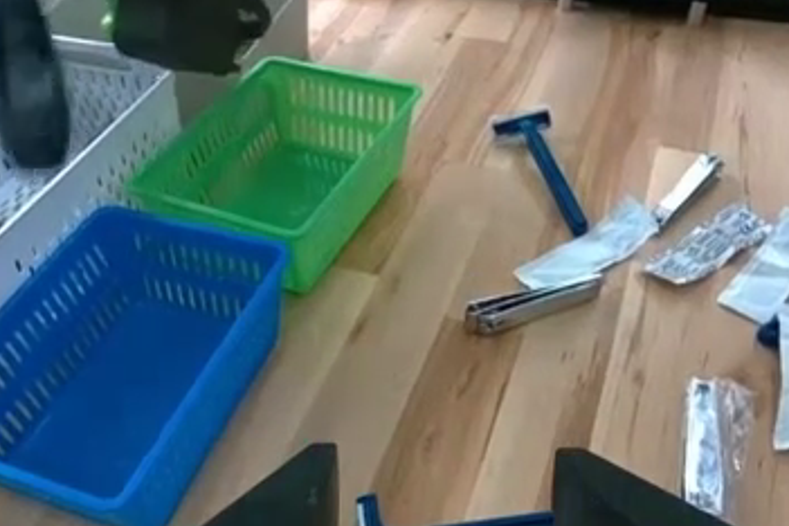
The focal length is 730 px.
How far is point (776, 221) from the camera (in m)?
0.428
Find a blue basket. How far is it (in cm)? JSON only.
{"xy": [84, 401], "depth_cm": 36.2}
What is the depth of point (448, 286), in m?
0.408
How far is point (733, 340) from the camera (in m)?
0.371
